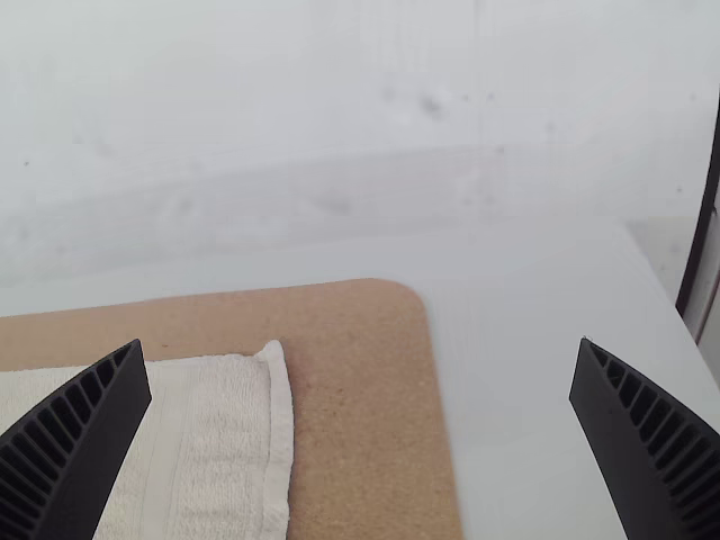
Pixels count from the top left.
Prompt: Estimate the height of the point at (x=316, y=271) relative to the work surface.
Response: 0.0 centimeters.

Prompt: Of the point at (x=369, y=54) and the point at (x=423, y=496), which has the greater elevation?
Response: The point at (x=369, y=54).

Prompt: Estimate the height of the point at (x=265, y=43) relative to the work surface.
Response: 9.9 centimeters.

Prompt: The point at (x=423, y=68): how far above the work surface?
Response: 4.7 centimeters.

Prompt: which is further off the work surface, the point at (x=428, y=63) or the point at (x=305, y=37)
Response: The point at (x=305, y=37).

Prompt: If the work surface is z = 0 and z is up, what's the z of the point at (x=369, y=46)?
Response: 8.0 centimeters.

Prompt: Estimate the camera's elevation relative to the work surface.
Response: 28.3 centimeters.

